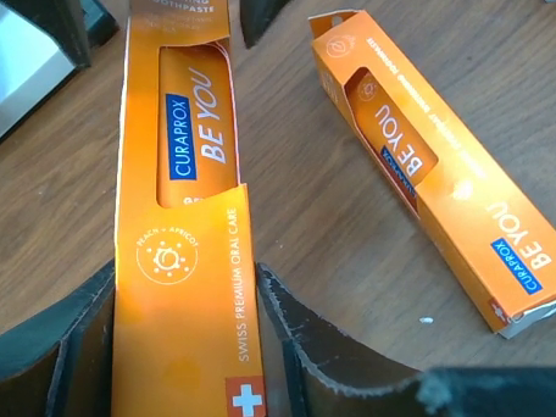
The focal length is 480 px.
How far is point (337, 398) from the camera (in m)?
0.051
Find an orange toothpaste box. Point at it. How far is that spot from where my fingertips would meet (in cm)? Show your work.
Where the fingertips would meet: pixel (191, 275), depth ~ 14.8 cm
Orange toothpaste box: pixel (517, 268), depth ~ 17.4 cm
Forward = object depth - fingertip depth = 17.4 - 14.8 = 2.6 cm
Right of the fingertips ~ 11.9 cm
Down from the fingertips ~ 0.2 cm
Distance = sqrt(forward**2 + right**2 + down**2) = sqrt(2.6**2 + 11.9**2 + 0.2**2) = 12.2 cm
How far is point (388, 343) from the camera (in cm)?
21.5
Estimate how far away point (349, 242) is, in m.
0.239
